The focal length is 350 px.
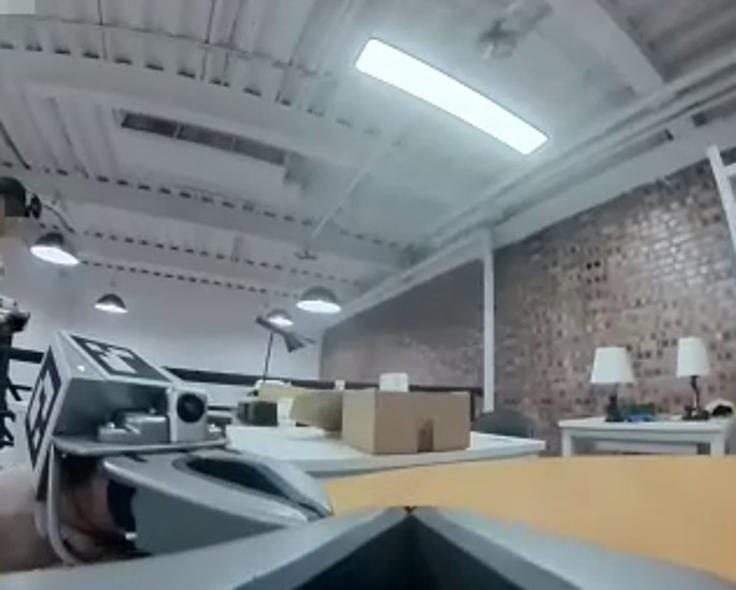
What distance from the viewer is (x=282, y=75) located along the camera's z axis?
2.15 m

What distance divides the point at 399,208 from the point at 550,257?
165.4 cm

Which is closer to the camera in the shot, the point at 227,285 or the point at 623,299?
the point at 623,299

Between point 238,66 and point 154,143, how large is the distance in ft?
2.68

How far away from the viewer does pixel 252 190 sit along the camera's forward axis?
2.81m

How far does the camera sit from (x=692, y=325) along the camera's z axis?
4.835 ft

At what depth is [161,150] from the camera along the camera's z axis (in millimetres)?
2363

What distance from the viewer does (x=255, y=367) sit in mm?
5136

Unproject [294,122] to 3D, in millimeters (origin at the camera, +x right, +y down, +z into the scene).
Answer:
(-533, -1212, 2383)

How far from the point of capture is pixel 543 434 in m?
2.29

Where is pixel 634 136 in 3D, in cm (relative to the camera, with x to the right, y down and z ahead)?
(161.5, -103.2, 172.9)

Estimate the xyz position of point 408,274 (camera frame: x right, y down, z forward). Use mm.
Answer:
(477, -252, 4131)

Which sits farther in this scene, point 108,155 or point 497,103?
point 108,155

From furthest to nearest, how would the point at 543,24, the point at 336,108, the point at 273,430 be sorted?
the point at 336,108 > the point at 543,24 > the point at 273,430

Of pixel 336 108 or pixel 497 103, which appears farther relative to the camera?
pixel 336 108

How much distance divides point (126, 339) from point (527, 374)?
16.749 feet

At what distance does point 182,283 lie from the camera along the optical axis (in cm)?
498.4

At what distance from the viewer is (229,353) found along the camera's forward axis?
16.535ft

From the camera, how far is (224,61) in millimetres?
2036

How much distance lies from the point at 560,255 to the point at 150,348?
16.995 ft

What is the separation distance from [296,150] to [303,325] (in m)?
3.35

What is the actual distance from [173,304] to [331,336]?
8.215ft

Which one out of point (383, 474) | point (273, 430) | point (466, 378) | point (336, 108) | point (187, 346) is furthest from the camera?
point (187, 346)
